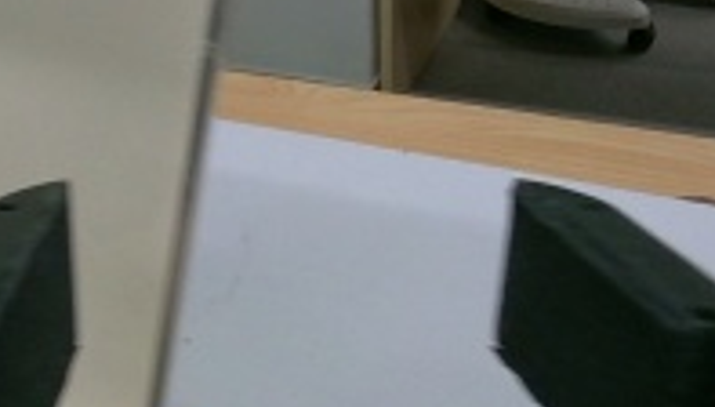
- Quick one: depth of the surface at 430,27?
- Approximately 177.0 cm.
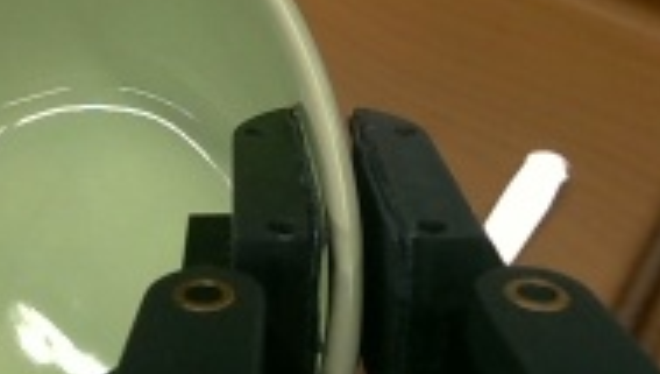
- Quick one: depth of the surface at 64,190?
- Approximately 17.4 cm.
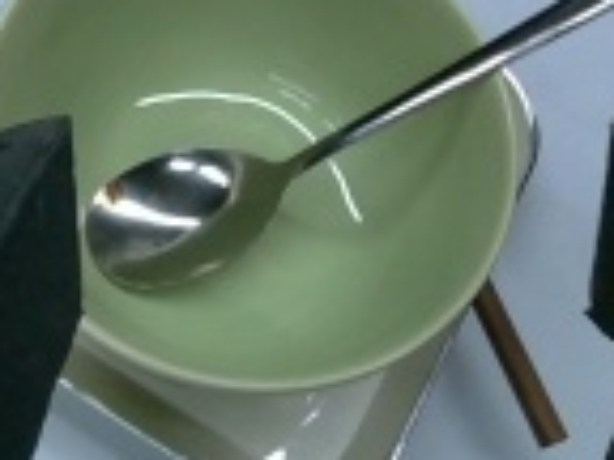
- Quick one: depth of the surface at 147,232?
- Approximately 22.8 cm.
